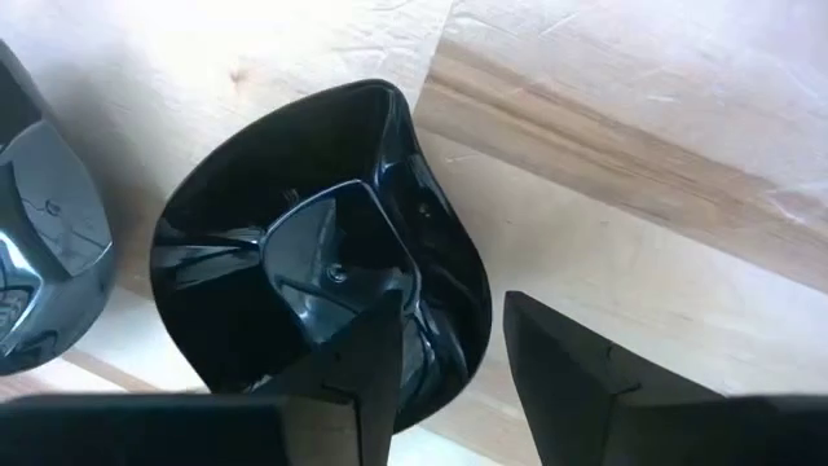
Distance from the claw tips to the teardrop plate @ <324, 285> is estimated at 3 cm.
